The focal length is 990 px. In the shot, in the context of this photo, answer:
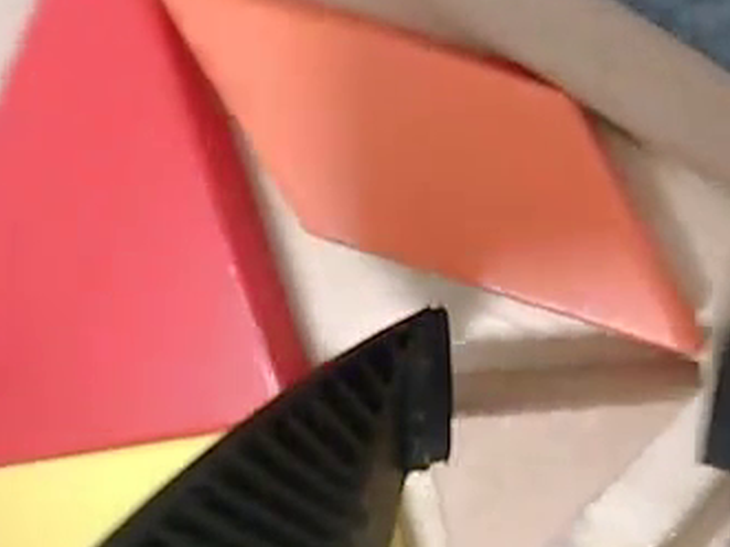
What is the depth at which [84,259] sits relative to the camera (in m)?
0.13

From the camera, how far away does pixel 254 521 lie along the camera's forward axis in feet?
0.31

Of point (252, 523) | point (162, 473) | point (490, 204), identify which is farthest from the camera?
point (162, 473)

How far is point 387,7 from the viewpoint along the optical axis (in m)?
0.12

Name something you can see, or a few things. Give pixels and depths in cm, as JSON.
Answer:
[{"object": "red triangle", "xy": [80, 230], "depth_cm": 13.1}, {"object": "orange parallelogram", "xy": [433, 157], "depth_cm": 11.4}, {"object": "yellow triangle", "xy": [40, 519], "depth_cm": 15.2}]

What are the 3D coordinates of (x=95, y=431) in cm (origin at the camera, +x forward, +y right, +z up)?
(14.3, -3.5, -2.1)

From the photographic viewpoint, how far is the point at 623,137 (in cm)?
11.2

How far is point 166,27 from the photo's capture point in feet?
0.39

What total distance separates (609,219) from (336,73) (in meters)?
0.04

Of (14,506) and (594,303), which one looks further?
(14,506)

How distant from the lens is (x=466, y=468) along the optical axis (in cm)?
13.2

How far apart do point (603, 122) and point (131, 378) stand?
70 mm

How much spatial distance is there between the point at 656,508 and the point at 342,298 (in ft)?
0.17

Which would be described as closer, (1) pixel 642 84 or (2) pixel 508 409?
(1) pixel 642 84

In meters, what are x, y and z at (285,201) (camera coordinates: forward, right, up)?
(0.130, -0.010, 0.009)

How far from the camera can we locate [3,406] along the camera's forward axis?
0.479 ft

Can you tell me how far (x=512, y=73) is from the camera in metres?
0.11
